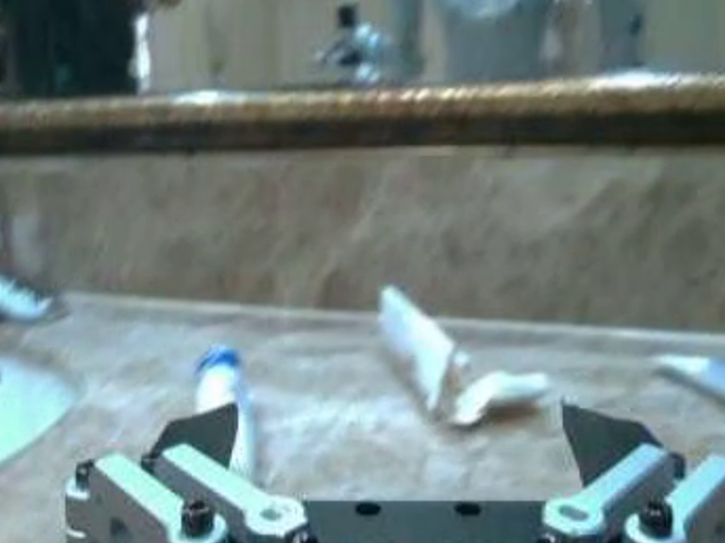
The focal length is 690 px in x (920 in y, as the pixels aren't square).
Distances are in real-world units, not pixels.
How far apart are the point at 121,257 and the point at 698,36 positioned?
7.001 feet

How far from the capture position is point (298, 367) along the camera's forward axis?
1.985 feet

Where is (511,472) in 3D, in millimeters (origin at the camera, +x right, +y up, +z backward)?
(94, -95, -440)

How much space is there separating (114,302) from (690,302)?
60.4cm

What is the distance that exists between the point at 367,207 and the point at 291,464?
28.1cm

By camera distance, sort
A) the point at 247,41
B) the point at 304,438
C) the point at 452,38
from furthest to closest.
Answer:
1. the point at 247,41
2. the point at 452,38
3. the point at 304,438

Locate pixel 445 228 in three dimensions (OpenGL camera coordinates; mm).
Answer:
(81, 33, -674)

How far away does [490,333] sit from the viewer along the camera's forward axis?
64.7 cm

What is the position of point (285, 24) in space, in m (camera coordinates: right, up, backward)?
(-0.310, 0.748, -2.711)

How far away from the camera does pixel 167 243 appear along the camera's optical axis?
2.534ft

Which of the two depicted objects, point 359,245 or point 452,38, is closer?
point 359,245

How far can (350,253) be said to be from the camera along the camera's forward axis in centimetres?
70.8

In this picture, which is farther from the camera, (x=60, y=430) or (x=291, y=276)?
(x=291, y=276)

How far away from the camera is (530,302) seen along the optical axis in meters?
0.659

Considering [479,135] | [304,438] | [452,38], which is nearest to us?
[304,438]

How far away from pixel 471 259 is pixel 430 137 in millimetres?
97

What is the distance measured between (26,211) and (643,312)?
27.47 inches

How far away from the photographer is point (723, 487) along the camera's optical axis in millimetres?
144

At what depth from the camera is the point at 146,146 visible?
0.761m

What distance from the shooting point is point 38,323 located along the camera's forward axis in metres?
0.746

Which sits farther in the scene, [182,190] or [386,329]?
[182,190]

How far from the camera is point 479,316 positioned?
67.6 centimetres

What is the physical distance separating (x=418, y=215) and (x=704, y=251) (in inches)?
10.28
